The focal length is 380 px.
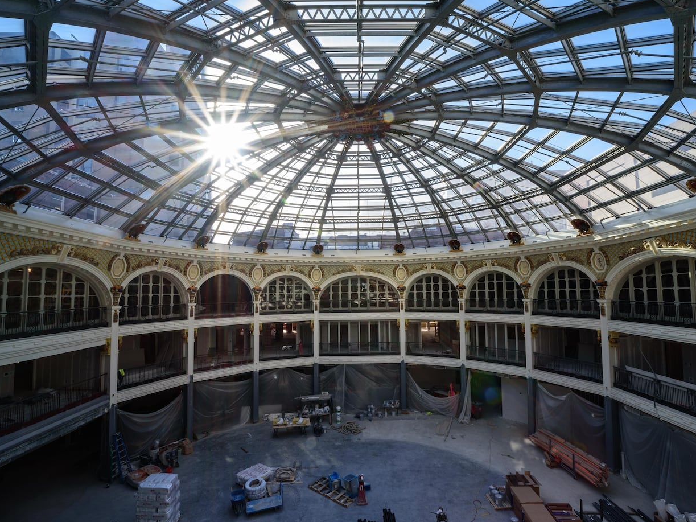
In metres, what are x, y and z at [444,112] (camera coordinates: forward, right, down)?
(15.61, 3.98, -6.10)

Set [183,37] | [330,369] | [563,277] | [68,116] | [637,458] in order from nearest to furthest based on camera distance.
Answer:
[183,37], [68,116], [637,458], [563,277], [330,369]

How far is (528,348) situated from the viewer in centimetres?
2349

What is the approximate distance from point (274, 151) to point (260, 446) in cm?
1668

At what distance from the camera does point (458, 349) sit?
28.2 m

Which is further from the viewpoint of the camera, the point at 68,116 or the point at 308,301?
the point at 308,301

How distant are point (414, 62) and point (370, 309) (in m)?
19.6

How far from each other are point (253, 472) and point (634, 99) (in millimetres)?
21408

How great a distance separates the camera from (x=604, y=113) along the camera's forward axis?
13323 millimetres

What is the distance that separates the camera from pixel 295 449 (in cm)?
2187

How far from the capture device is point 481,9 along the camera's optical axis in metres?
10.4

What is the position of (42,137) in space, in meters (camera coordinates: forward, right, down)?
(12.89, -10.08, -4.07)

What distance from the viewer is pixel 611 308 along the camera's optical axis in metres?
19.3

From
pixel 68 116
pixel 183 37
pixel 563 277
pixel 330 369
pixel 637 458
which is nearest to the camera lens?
pixel 183 37

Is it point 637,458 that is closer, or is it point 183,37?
point 183,37

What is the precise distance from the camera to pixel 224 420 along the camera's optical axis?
25243mm

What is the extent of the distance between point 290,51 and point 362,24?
2.69 m

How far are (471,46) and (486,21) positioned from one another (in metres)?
1.21

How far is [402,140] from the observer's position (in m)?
18.6

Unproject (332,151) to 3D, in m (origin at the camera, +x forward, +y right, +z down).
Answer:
(20.08, -0.82, -5.77)

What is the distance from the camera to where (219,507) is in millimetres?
16489

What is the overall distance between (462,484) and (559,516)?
14.5 ft

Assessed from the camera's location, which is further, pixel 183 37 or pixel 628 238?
pixel 628 238
